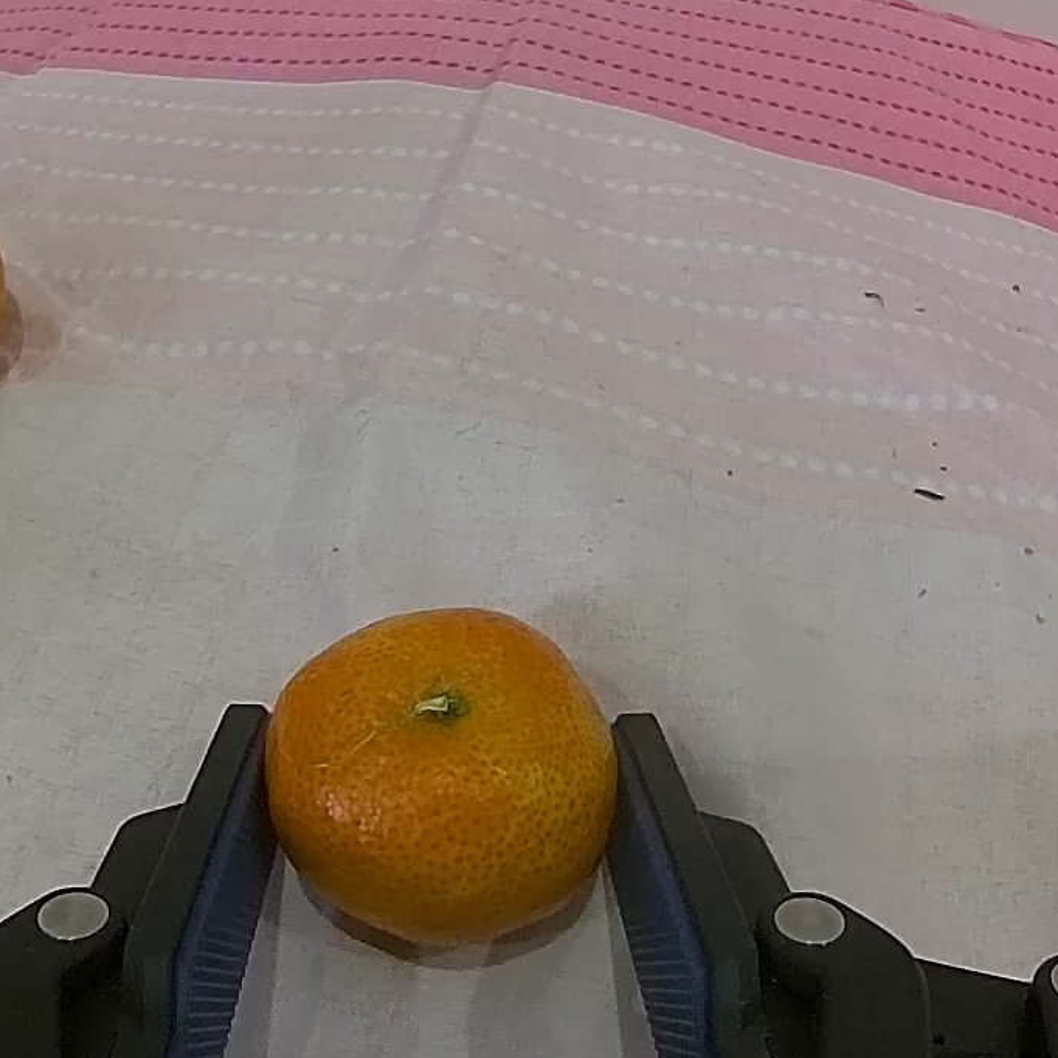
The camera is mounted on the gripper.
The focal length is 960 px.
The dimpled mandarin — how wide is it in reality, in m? I'd say 0.039m.
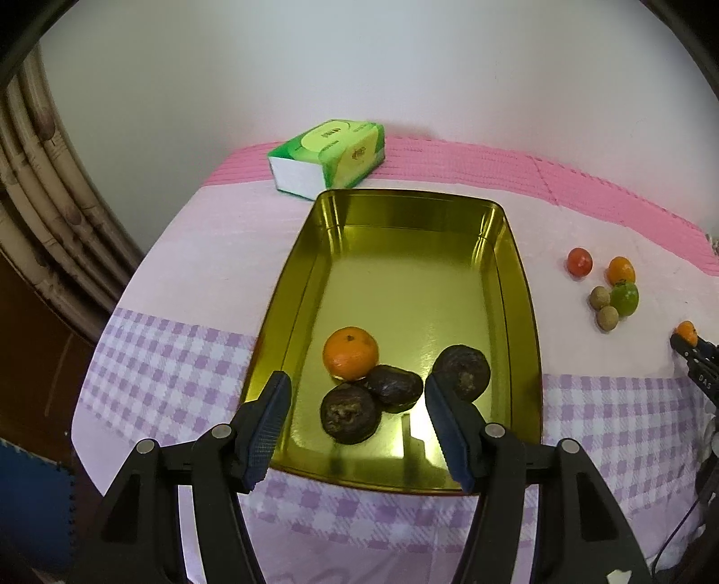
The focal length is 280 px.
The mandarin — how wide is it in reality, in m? I'd say 0.038m.
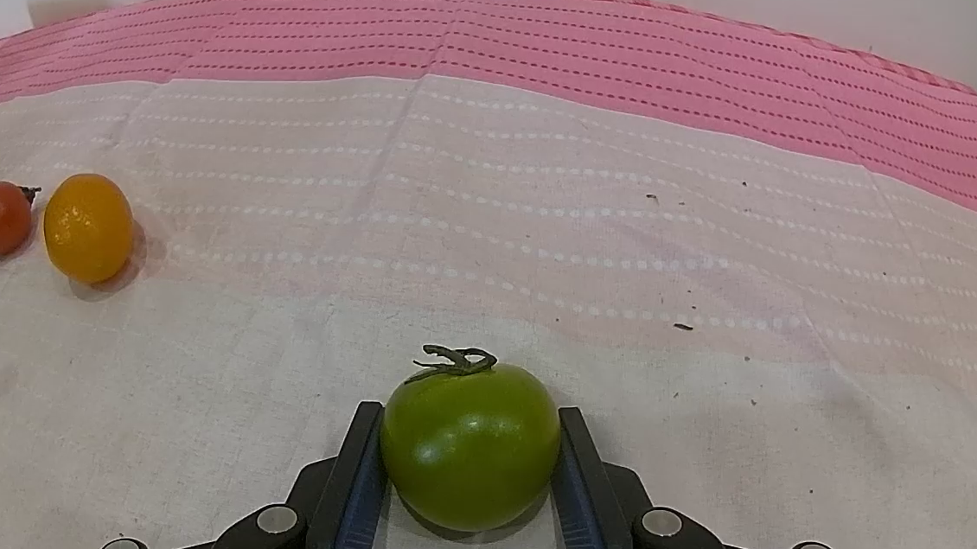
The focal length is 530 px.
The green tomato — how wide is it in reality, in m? I'd say 0.036m.
